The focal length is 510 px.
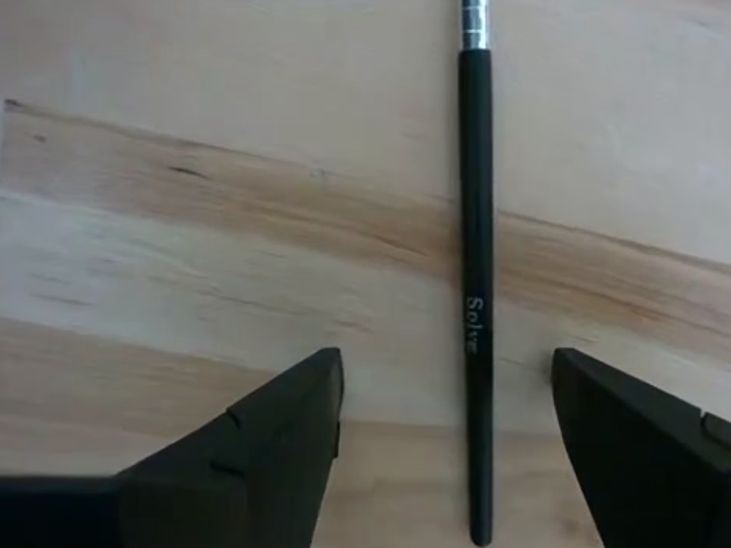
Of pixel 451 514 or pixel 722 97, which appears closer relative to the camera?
pixel 722 97

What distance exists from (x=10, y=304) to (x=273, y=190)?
0.07 m

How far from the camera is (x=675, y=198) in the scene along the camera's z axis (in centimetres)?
10.0

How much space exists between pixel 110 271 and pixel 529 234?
0.09 metres

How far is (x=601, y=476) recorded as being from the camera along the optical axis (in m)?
0.08

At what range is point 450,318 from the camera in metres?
0.11

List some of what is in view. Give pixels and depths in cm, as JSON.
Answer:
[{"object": "thin dark brush", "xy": [476, 274], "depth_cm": 10.5}]

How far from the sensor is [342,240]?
109 millimetres

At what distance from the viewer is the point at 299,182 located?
106 millimetres

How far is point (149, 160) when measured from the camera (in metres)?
0.11

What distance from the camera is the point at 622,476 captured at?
0.251ft

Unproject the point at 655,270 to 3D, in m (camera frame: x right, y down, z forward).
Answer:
(0.062, -0.001, 0.104)

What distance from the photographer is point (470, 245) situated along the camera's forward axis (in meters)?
0.10

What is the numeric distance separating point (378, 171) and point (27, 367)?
92 millimetres

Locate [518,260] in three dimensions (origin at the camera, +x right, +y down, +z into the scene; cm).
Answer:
(3.3, -0.3, 10.6)

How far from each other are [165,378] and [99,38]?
7.2 cm

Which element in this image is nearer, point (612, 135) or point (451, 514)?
point (612, 135)
